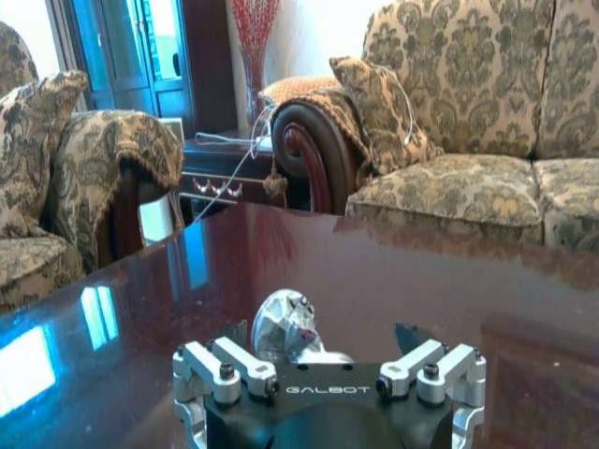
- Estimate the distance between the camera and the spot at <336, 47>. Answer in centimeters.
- About 182.5 centimeters
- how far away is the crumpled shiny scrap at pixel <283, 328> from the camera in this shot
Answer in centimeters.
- About 21.0 centimeters
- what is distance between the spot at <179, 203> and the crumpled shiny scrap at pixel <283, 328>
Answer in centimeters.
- About 150.5 centimeters
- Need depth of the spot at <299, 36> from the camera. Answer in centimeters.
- About 195.0 centimeters
